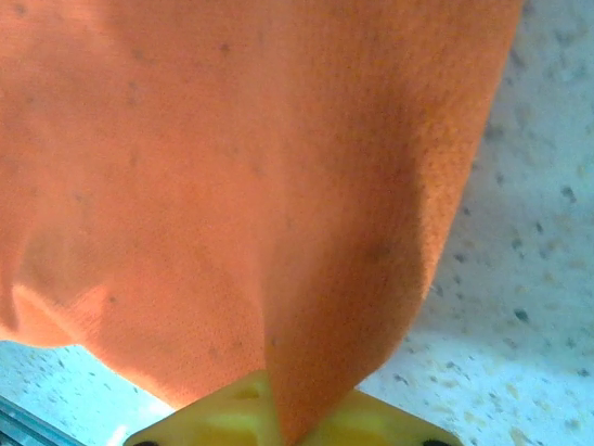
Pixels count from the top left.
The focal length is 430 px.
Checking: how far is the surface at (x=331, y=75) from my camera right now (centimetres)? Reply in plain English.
About 8.4 centimeters from the camera.
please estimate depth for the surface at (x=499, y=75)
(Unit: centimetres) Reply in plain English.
7.8 centimeters, roughly.
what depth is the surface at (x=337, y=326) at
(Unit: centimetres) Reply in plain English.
About 8.9 centimeters from the camera.
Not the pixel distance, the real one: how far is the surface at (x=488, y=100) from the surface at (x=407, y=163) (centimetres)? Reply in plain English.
Estimated: 1.8 centimeters.
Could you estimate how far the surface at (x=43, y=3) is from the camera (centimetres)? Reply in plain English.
It's roughly 11.4 centimeters from the lens.
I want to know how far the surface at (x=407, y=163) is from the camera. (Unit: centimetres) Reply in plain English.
Looks like 8.4 centimeters.
